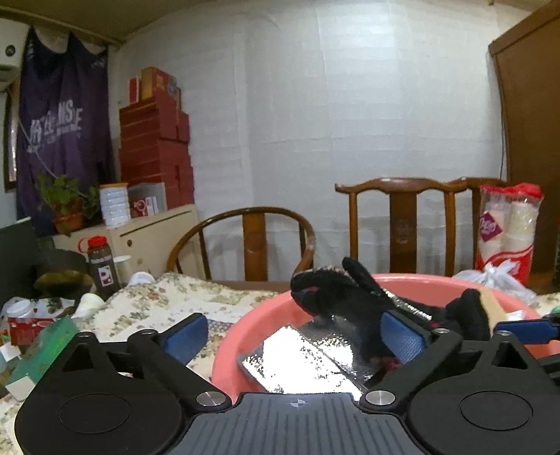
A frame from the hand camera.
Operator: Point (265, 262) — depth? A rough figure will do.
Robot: 5 feet
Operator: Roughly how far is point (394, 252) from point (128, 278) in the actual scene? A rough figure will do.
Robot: 3 feet
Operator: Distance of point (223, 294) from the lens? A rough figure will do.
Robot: 2 feet
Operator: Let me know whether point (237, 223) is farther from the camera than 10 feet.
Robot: nope
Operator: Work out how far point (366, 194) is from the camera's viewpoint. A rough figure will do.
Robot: 5 feet
